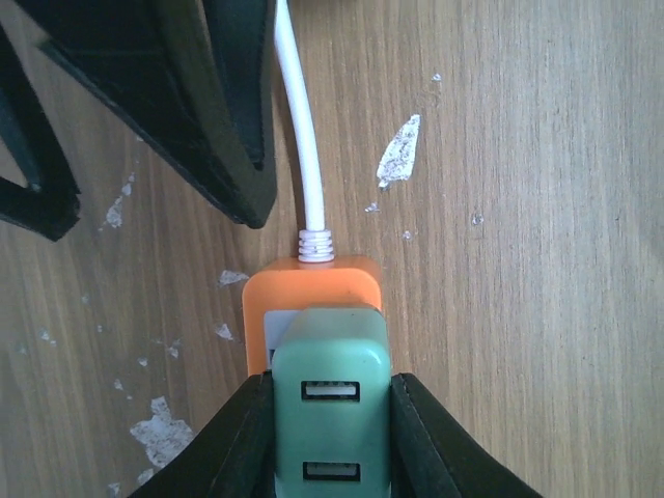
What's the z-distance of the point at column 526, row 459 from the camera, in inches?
6.7 in
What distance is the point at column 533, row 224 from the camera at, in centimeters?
15.8 cm
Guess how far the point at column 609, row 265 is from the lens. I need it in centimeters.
15.6 cm
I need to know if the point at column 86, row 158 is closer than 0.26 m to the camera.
yes
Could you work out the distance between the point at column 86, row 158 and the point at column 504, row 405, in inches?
8.2 in
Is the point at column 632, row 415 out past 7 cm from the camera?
yes
